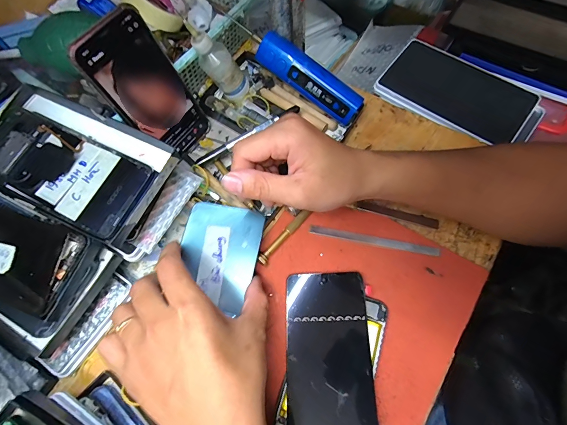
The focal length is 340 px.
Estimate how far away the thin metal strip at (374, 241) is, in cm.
34.3
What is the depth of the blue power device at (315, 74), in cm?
39.0
